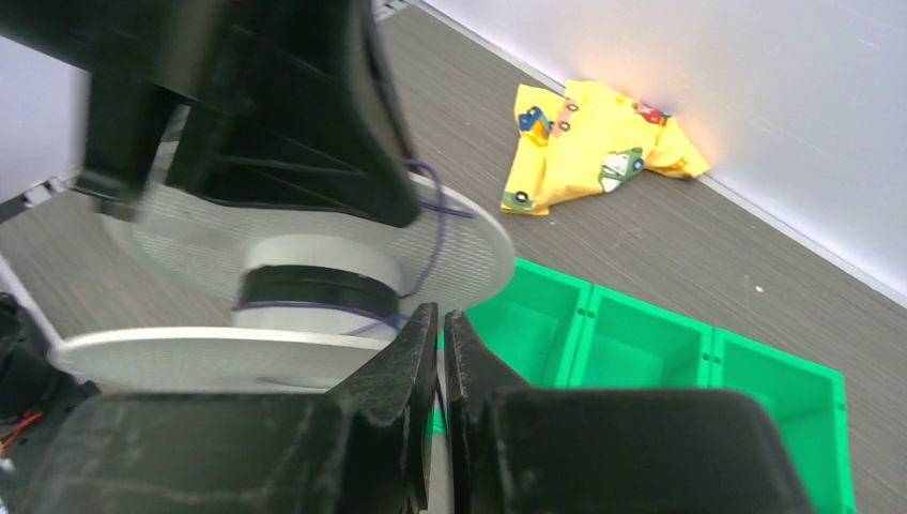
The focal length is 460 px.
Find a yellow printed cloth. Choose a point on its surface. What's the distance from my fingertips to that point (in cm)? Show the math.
Where the fingertips would meet: pixel (438, 319), depth ≈ 14.9 cm
Yellow printed cloth: pixel (596, 138), depth ≈ 65.1 cm
Forward = object depth - fingertip depth = 65.1 - 14.9 = 50.2 cm
Right of the fingertips ≈ 21.3 cm
Down from the fingertips ≈ -19.3 cm
Straight-line distance = sqrt(forward^2 + right^2 + down^2) = sqrt(50.2^2 + 21.3^2 + (-19.3)^2) = 57.8 cm
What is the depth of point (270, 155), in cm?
13.4
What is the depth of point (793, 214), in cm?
61.6
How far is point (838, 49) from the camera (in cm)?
48.2
